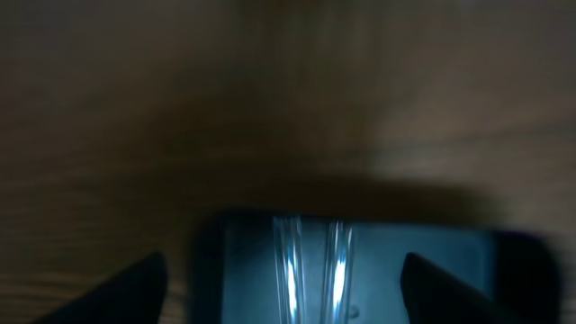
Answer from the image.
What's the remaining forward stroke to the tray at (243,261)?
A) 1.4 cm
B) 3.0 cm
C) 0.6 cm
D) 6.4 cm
D
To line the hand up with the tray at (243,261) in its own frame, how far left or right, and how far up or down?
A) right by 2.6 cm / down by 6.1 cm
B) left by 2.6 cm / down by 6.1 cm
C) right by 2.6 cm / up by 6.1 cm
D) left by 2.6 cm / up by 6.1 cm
B
